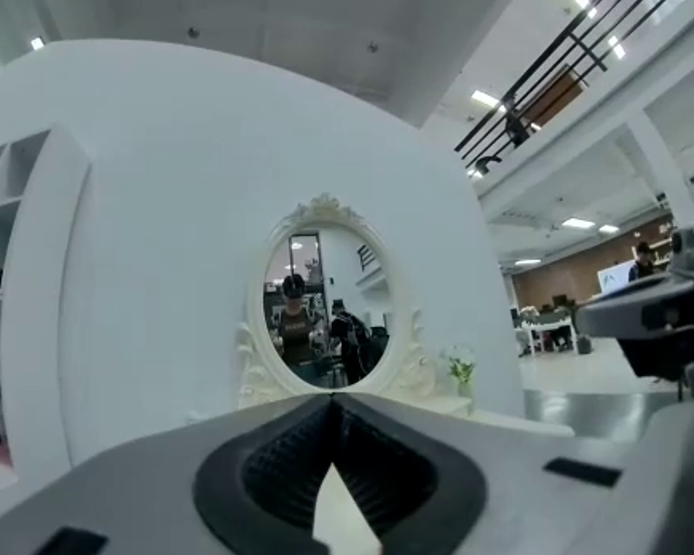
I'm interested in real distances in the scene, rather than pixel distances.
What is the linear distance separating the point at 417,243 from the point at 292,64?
4885 mm

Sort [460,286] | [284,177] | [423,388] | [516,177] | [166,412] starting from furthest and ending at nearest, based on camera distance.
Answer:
[516,177]
[460,286]
[284,177]
[423,388]
[166,412]

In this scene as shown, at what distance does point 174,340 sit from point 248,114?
100.5cm

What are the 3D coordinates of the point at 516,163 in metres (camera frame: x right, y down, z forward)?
(2.142, -1.410, 2.540)

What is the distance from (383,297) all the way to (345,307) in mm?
155

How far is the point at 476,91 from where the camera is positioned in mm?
4137

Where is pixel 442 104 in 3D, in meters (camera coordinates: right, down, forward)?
(2.199, -3.842, 4.525)

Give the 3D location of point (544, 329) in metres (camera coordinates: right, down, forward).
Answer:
(4.678, 1.229, 4.813)

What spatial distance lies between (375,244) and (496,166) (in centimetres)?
305.1

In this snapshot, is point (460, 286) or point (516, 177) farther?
point (516, 177)

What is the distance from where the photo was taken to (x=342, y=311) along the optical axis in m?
0.82

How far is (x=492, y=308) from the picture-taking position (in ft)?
3.37

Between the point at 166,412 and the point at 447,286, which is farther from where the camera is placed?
the point at 447,286

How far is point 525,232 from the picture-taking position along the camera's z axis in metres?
4.11

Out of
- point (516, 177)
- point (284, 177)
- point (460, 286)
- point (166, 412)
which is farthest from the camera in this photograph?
point (516, 177)

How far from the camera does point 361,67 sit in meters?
3.85

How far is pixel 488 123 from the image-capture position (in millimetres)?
3234

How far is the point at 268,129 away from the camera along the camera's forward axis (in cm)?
92.6

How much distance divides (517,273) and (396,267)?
7903 millimetres

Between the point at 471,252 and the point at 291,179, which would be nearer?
the point at 291,179

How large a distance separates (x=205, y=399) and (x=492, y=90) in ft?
21.78

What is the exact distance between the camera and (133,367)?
0.56 m

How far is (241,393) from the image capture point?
621mm
